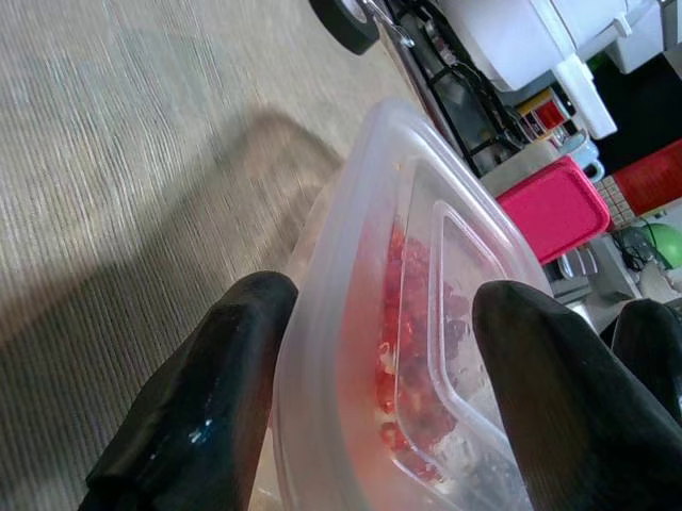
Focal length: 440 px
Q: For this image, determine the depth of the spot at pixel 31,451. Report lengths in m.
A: Roughly 0.088 meters
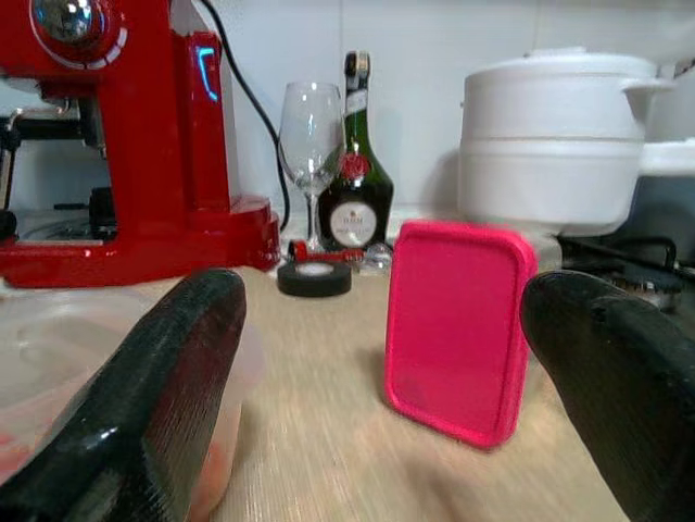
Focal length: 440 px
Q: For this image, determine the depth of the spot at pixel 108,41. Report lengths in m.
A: Roughly 0.381 meters
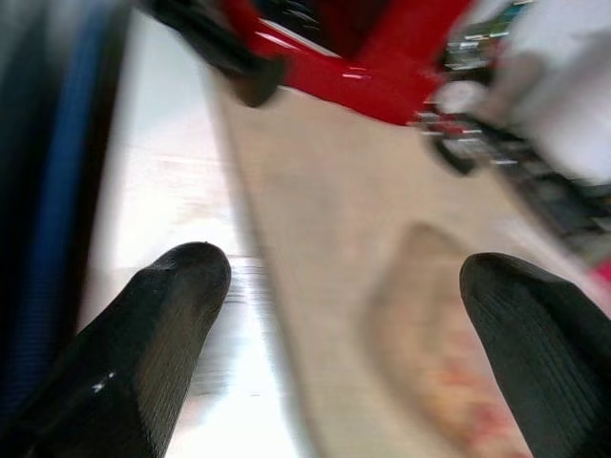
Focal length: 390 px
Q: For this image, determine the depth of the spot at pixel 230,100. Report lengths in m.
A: Roughly 0.324 meters
